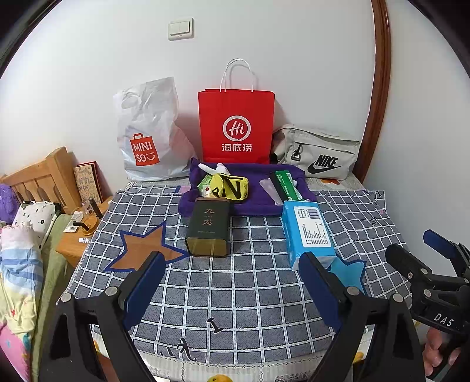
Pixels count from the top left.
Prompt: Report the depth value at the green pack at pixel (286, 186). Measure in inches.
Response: 19.5 in

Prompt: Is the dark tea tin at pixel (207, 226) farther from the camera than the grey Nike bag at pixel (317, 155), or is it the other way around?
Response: The grey Nike bag

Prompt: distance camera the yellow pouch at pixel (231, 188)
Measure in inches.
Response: 18.9 in

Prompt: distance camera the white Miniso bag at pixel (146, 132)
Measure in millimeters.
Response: 427 mm

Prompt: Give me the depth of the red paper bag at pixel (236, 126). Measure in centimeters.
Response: 51.4 cm

